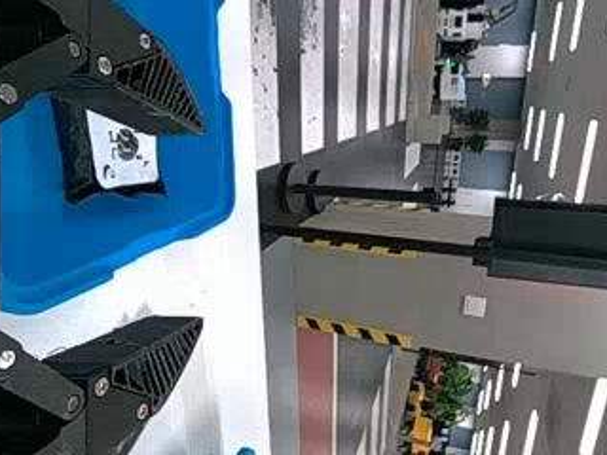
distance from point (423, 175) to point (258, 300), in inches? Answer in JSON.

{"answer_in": 369.9}

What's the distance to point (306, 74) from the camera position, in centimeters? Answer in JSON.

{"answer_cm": 262.1}

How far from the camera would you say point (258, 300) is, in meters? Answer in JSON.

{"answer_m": 0.673}

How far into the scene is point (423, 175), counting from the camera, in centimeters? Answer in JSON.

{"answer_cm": 949.5}

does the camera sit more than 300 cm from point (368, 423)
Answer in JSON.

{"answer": true}

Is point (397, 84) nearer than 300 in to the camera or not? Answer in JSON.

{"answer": true}

